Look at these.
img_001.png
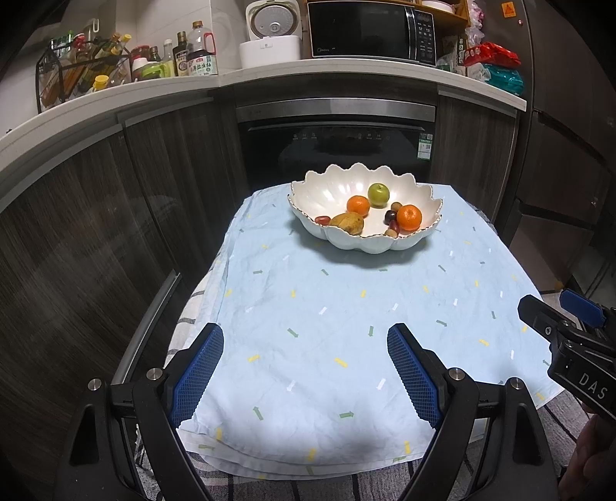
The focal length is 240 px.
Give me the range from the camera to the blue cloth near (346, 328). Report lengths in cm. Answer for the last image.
About 27.7cm.
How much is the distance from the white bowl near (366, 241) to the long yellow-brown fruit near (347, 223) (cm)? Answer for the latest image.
About 7.1cm.
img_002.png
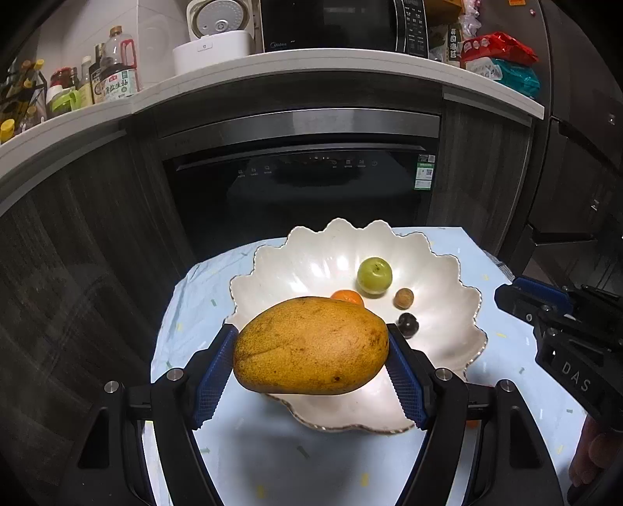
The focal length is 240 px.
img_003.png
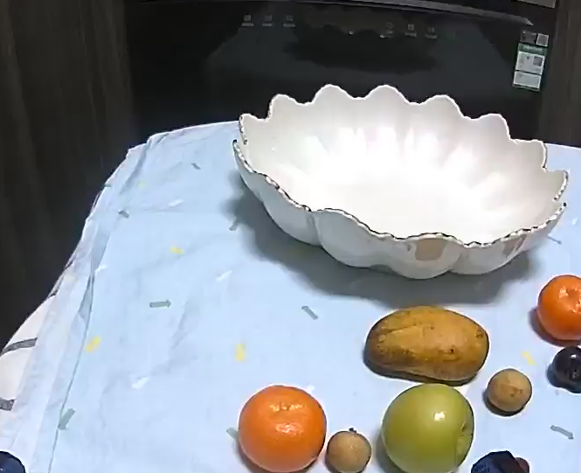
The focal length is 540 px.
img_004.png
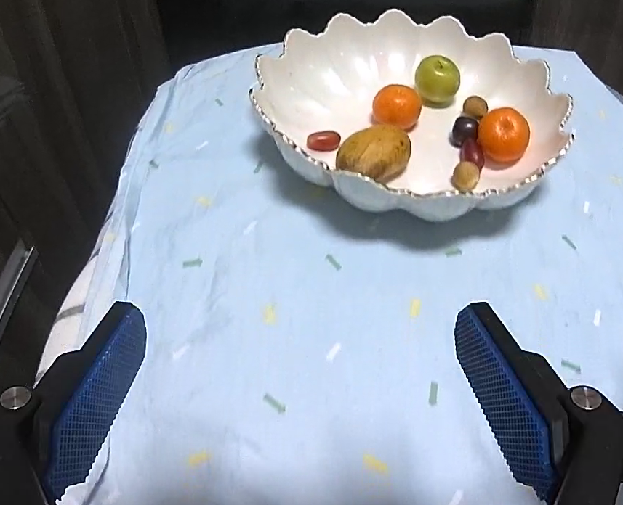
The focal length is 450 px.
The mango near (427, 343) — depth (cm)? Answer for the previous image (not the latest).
About 30.1cm.
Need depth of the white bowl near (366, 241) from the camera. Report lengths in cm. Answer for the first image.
About 31.5cm.
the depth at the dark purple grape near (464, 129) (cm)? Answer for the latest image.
About 36.8cm.
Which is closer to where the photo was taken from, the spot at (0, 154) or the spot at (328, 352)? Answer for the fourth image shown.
The spot at (328, 352).
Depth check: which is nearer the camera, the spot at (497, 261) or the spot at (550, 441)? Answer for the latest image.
The spot at (550, 441).
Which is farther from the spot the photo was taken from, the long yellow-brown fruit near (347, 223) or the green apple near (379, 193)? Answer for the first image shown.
The green apple.
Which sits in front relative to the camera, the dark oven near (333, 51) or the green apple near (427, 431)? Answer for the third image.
The green apple.
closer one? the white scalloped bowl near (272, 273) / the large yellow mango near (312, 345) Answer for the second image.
The large yellow mango.
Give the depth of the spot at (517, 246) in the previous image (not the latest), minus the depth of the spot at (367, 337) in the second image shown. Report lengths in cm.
25.4cm.
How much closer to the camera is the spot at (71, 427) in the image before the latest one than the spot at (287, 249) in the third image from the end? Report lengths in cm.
6.0cm.
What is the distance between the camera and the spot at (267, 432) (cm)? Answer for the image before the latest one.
About 24.2cm.
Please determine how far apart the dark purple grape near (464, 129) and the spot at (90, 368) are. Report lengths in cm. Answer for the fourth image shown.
About 36.2cm.
